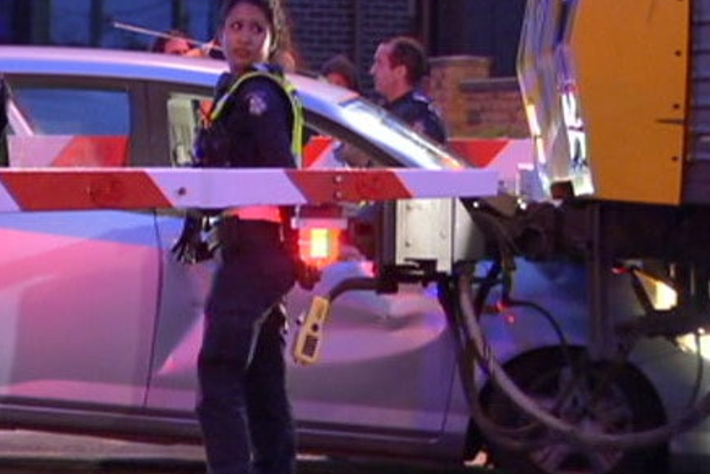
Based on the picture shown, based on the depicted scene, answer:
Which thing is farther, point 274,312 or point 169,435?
point 169,435

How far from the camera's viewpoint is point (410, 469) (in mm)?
17334

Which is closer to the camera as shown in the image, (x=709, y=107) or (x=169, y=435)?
(x=709, y=107)

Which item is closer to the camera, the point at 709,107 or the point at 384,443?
the point at 709,107

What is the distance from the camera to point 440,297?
14186 mm

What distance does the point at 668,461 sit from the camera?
15.6 m

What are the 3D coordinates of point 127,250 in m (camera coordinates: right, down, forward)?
(-0.88, 0.05, 15.64)

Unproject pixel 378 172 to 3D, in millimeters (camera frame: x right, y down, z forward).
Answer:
(71, -194, 12323)

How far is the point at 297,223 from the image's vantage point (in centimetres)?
1158

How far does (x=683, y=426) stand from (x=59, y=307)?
339cm

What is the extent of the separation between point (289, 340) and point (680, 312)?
89.9 inches

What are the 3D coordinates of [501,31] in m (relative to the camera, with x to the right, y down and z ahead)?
(1.26, -1.76, 34.86)

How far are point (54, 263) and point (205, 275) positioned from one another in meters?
0.61

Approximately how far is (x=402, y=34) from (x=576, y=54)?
22.3 meters

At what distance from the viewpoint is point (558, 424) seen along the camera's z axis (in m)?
13.5

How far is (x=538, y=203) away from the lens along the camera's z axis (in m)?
14.0

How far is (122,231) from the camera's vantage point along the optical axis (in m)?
15.7

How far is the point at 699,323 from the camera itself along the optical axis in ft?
44.8

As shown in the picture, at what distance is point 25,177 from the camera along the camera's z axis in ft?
35.0

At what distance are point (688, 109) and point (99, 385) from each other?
4161 millimetres

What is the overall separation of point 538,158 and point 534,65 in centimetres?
33
